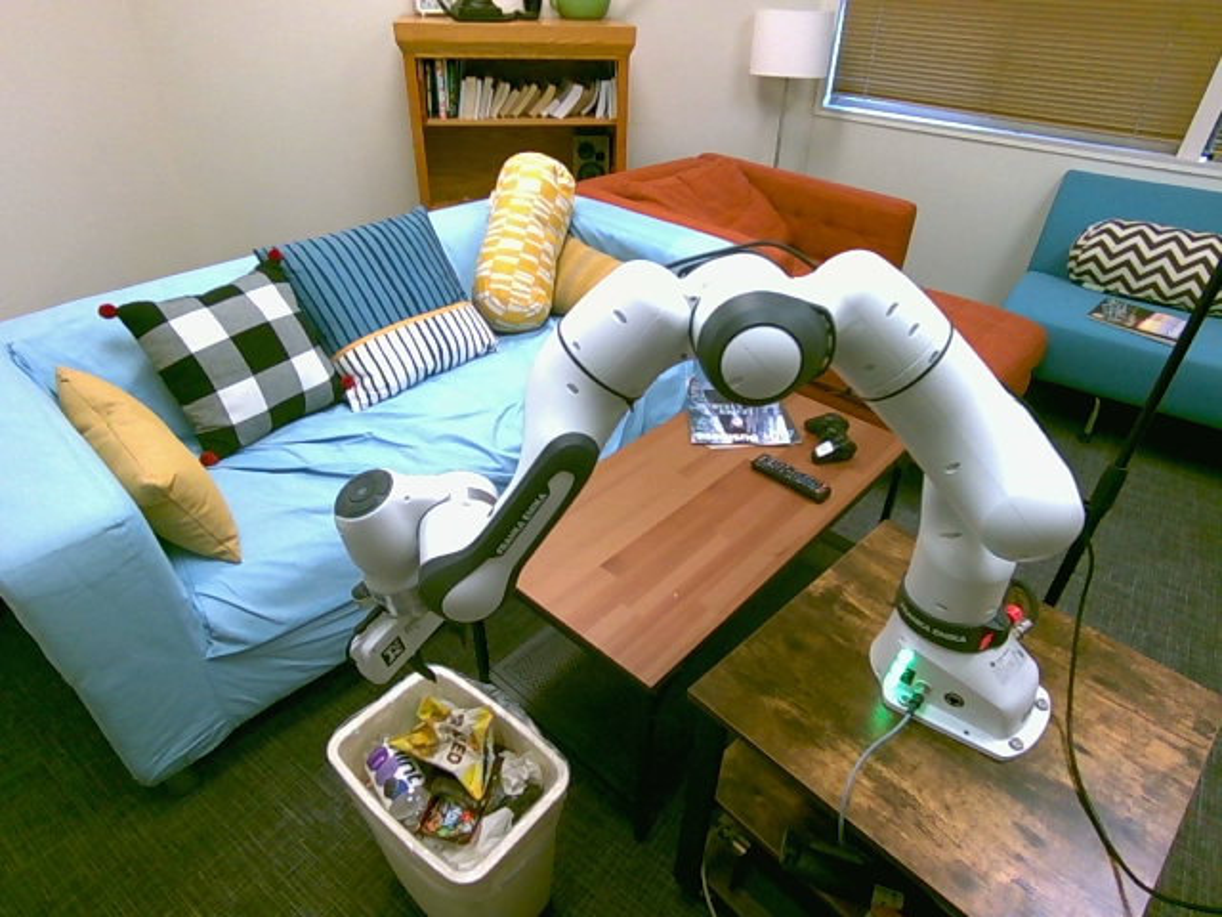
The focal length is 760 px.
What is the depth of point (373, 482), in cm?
82.1
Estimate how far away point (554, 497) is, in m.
0.76
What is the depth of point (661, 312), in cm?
70.7
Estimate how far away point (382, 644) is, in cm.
89.9
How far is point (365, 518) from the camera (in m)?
0.80
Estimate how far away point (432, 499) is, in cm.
83.3
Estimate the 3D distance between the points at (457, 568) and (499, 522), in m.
0.07
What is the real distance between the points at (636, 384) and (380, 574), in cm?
36.0
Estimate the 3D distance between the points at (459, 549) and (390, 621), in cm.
19.4
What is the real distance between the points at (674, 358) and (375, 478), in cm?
34.9
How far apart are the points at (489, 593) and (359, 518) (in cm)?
15.8
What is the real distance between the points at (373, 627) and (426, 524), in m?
0.16
